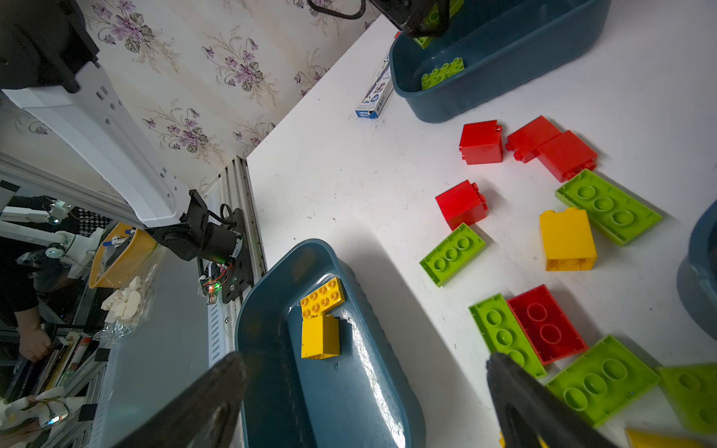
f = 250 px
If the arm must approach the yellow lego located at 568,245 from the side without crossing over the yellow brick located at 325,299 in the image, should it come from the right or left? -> Right.
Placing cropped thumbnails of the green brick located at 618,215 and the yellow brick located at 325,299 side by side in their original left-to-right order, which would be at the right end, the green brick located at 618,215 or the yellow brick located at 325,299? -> The green brick.
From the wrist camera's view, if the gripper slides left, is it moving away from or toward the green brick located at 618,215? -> Away from.
